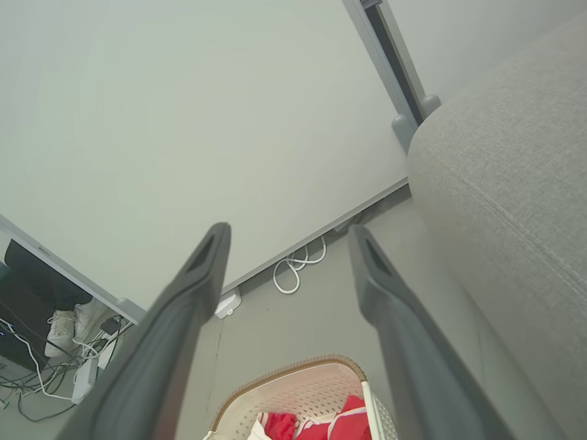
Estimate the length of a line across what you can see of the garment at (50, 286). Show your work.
Actual span ≈ 40.1 cm
Opposite edges: (5, 254), (76, 304)
Span in the image = √((76 − 5)² + (304 − 254)²) = 87 px
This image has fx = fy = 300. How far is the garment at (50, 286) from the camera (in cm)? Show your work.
Distance from the camera = focal length × actual span / span in the image = 300 × 40.1 / 87 = 138.3 cm
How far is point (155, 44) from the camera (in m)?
0.586
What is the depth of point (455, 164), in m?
0.325
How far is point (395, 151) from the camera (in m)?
0.754
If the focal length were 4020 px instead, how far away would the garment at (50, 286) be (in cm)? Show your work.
Distance from the camera = focal length × actual span / span in the image = 4020 × 40.1 / 87 = 1852.9 cm
